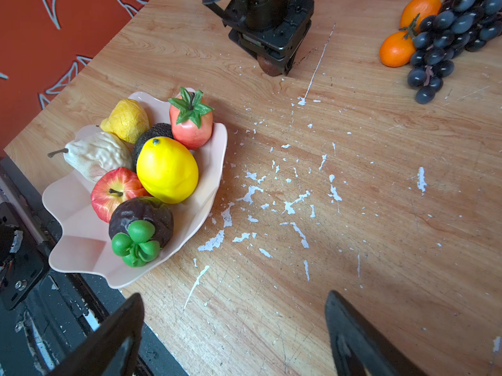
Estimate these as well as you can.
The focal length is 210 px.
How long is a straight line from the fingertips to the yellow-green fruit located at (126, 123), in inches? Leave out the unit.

10.5

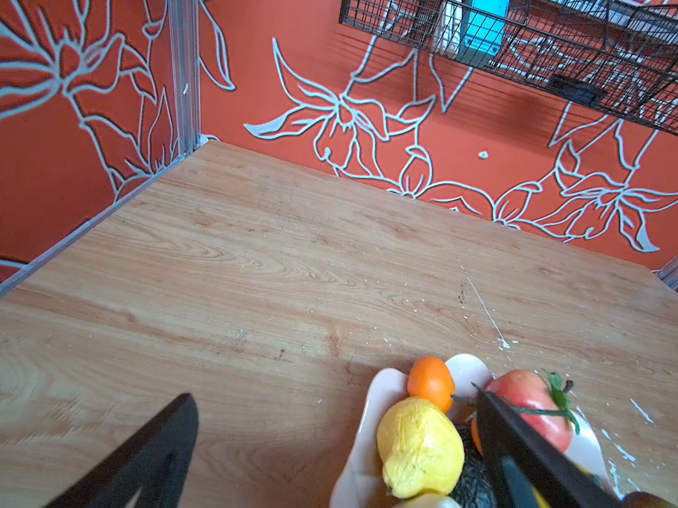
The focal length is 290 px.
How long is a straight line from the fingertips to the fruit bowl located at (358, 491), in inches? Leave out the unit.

5.3

